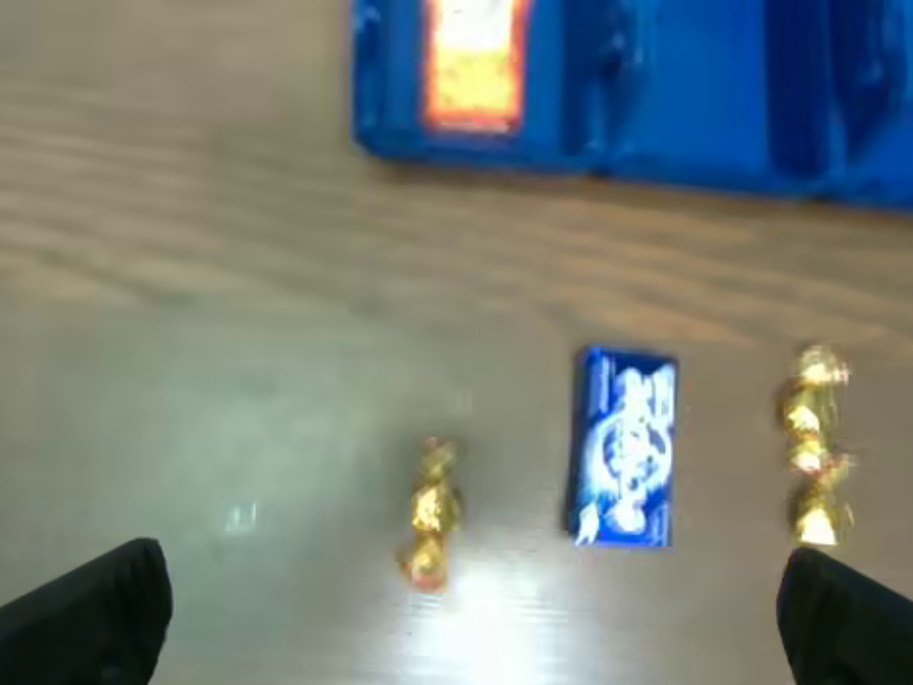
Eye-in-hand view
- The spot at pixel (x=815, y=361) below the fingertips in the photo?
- No.
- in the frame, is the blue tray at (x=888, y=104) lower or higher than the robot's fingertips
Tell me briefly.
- The blue tray at (x=888, y=104) is higher in the frame.
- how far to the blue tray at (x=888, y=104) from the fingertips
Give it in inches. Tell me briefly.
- 9.5 inches from the fingertips.
